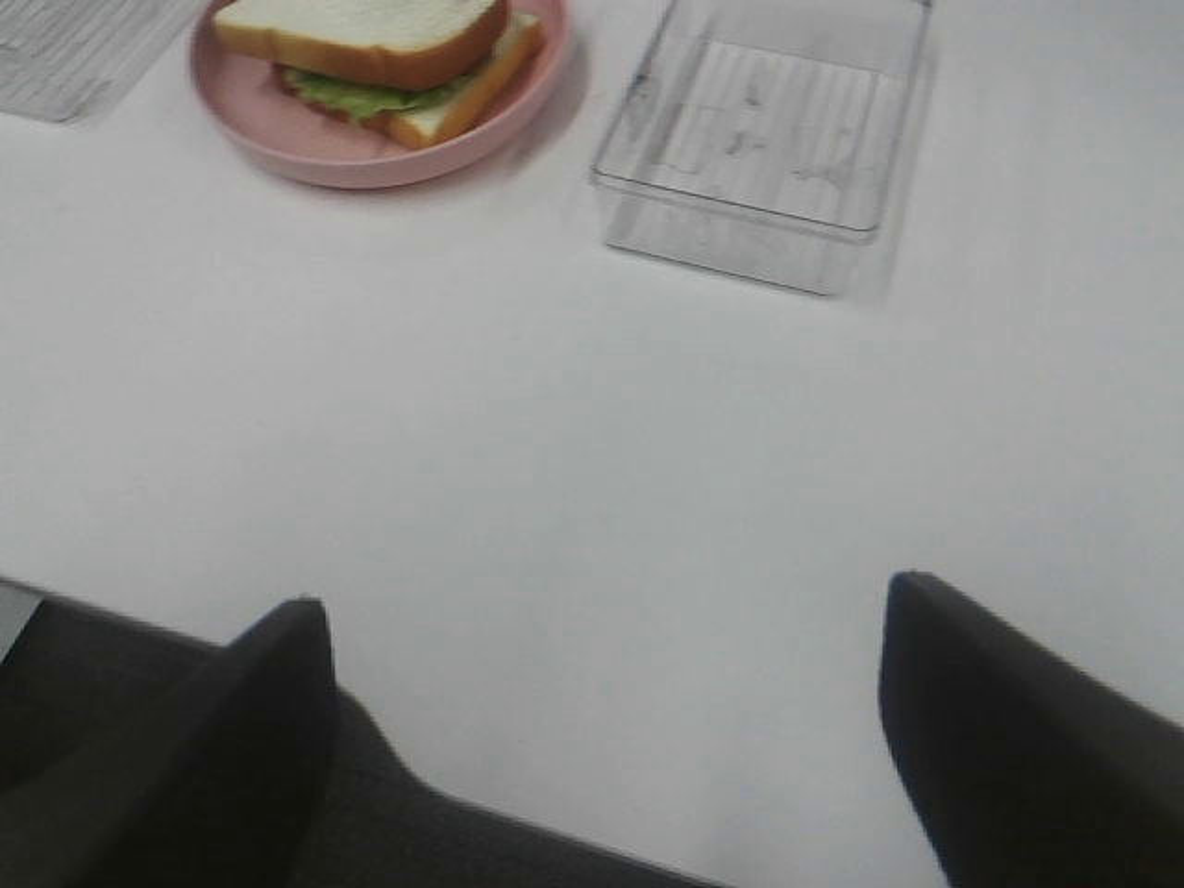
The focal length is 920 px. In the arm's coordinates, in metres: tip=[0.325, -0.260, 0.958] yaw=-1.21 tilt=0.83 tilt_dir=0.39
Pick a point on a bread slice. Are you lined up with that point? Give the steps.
Bread slice: pixel (409, 45)
Going straight down, the gripper lands at: (590, 793)
Error right in the picture ≈ -0.087 m
Error up in the picture ≈ 0.333 m
Picture right, in the arm's axes = (cos(yaw), sin(yaw)) = (cos(-1.21), sin(-1.21)) = (0.353, -0.936)
Picture up, in the arm's axes = (-sin(yaw), cos(yaw)) = (0.936, 0.353)
Move = error right × picture right + error up × picture up = -0.087 × (0.353, -0.936) + 0.333 × (0.936, 0.353) = (0.281, 0.199) m
Goal = tip + move = (0.325, -0.260) + (0.281, 0.199) = (0.606, -0.061) m
Length of the move = √(0.281² + 0.199²) = 0.344 m
Lined up (within 0.02 m)? 0.344 ≥ 0.02, so no
